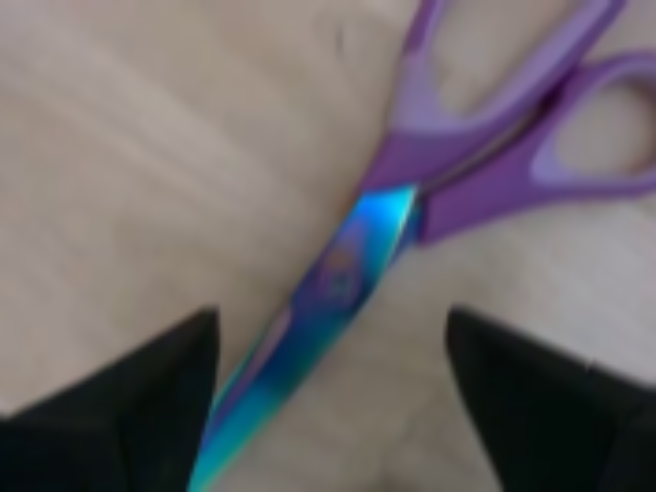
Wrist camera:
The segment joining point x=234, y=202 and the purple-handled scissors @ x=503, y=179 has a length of 6.7 cm.
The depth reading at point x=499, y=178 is 11.1 cm.
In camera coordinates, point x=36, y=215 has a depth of 10.8 cm.
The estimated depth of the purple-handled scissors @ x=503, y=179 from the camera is 11.1 cm.
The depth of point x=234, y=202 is 11.2 cm.
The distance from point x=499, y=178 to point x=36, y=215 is 11.7 cm.
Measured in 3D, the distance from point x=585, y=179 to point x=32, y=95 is 14.2 cm.
